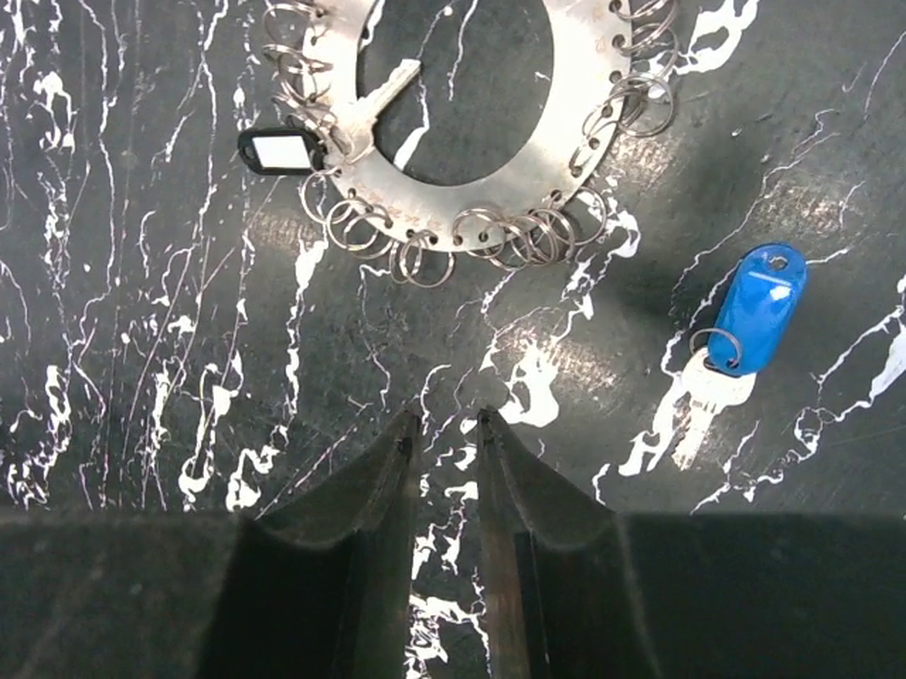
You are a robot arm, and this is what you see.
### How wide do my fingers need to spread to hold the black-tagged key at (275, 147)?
2.2 cm

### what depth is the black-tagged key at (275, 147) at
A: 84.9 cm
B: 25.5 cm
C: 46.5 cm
B

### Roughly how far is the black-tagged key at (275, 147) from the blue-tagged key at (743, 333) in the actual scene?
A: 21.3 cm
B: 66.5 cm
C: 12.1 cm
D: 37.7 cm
A

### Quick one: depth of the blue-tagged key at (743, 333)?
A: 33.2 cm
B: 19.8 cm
B

